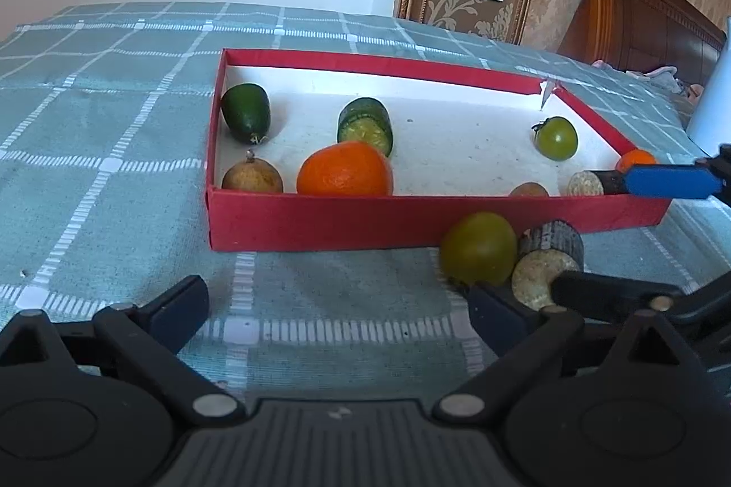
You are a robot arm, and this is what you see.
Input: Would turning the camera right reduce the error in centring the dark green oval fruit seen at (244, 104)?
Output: no
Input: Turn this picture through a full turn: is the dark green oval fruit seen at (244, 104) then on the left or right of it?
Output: left
